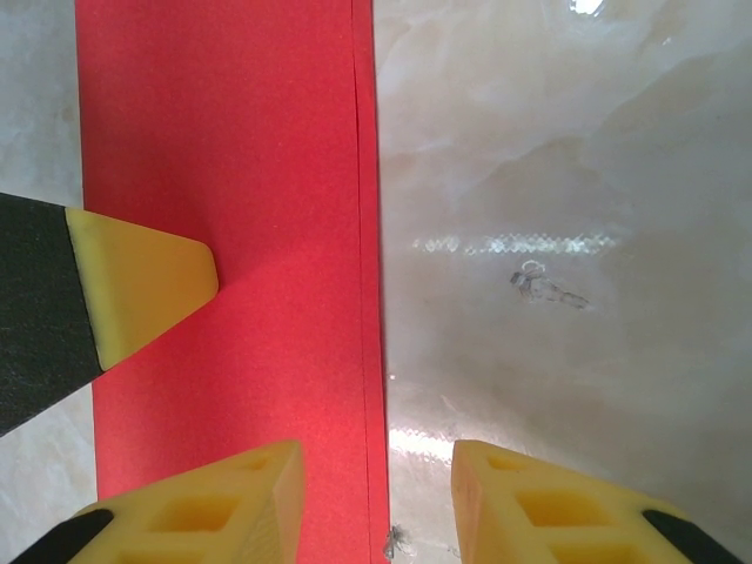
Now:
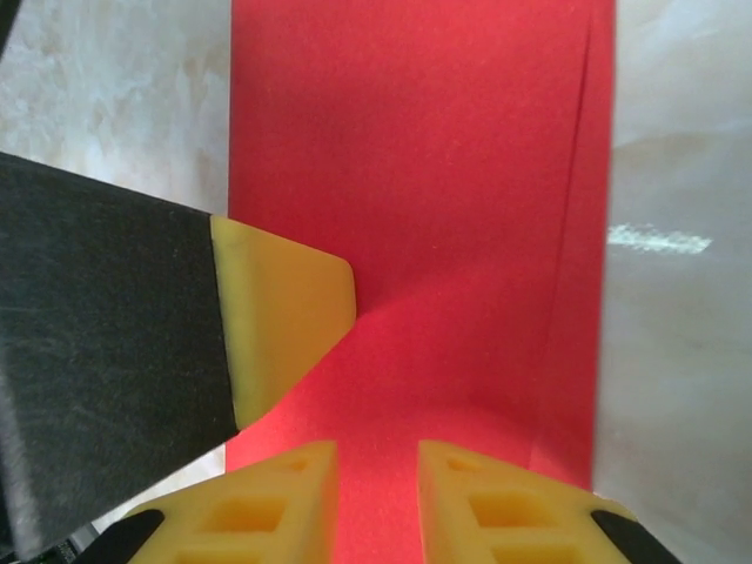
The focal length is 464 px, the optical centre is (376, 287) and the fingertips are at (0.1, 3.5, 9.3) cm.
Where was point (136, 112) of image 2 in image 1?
[22, 153]
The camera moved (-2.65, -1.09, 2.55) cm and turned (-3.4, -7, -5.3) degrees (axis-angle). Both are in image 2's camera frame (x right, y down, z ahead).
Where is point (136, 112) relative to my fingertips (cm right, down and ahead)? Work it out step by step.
Same point in image 1: (22, 153)
Lens distortion: small, but the parallax is too slight for a reliable depth
Depth by eye ≈ 20.8 cm
Right of the camera ≈ -10.9 cm
Down from the camera ≈ -8.0 cm
From the fingertips = (right, down, depth) − fingertips = (-10.9, -8.0, 20.8) − (0.1, 3.5, 9.3) = (-11.0, -11.5, 11.5) cm
Would the fingertips close on that exact spot? no
